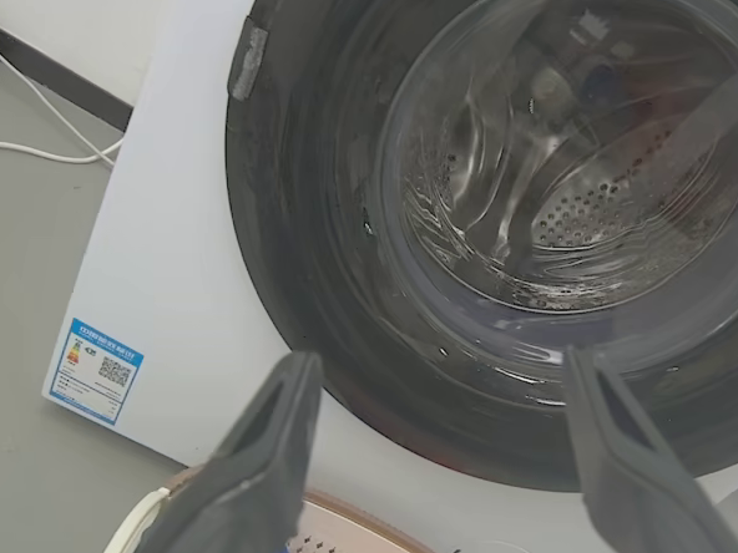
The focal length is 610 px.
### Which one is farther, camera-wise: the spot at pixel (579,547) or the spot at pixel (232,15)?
the spot at pixel (579,547)

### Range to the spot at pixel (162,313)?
about 56.7cm

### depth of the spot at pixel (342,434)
about 58.7cm

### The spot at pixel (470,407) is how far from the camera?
about 49.5cm

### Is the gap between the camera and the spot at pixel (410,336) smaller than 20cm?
no

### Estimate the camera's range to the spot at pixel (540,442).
about 49.0cm

